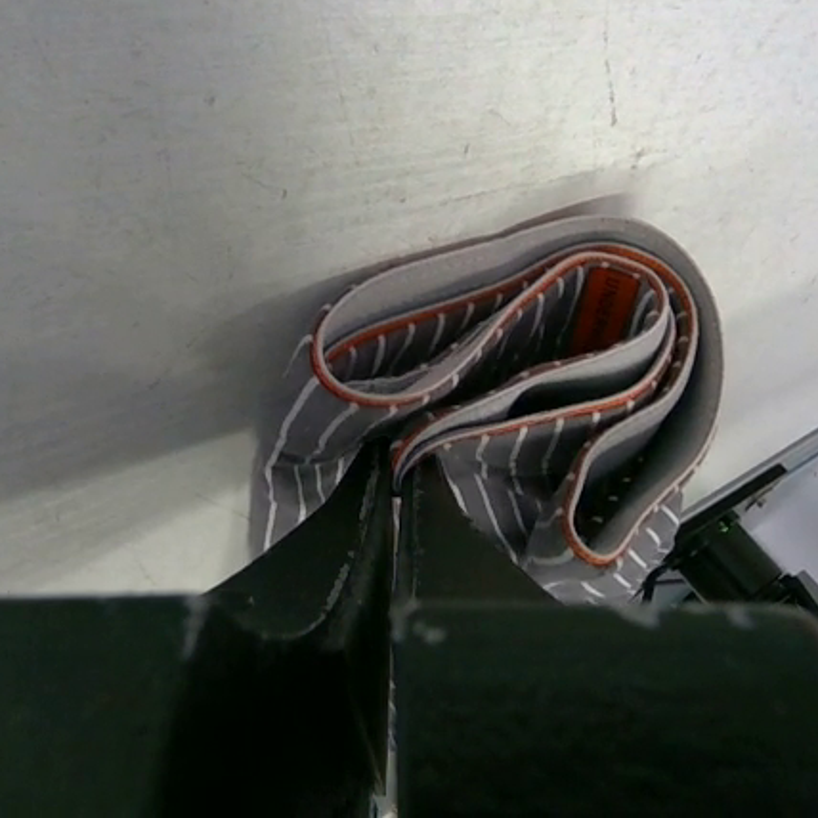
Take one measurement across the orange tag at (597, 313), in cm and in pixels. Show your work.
Real size ≈ 1.1 cm
Endpoints: (575, 307), (627, 321)
Size in the image = √((627 − 575)² + (321 − 307)²) = 54 px
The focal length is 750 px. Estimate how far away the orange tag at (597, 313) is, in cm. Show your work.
Depth = focal length × real size ÷ size in the image = 750 × 1.1 ÷ 54 = 15.3 cm
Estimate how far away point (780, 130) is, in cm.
17.9
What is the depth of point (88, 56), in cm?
7.6
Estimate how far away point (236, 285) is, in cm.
11.2
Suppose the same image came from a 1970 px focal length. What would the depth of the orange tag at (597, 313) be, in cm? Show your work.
Depth = focal length × real size ÷ size in the image = 1970 × 1.1 ÷ 54 = 40.1 cm
